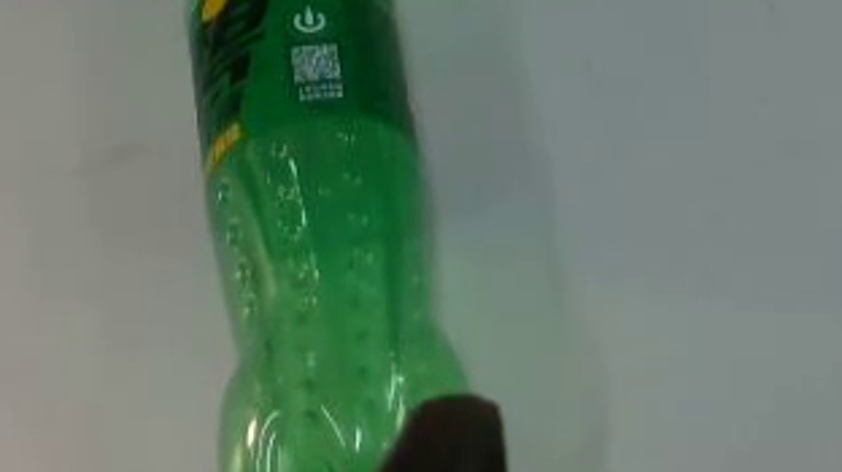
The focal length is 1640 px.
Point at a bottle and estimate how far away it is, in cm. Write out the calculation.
Location: (314, 179)
Edges: (209, 196), (419, 180)
Apparent size = √((419 − 209)² + (196 − 180)²) = 211 px
Actual size ≈ 5.4 cm
Distance from the camera = focal length × actual size ÷ apparent size = 1640 × 5.4 ÷ 211 = 42.0 cm
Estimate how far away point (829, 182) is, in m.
0.47
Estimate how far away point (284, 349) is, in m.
0.39
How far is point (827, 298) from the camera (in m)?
0.45
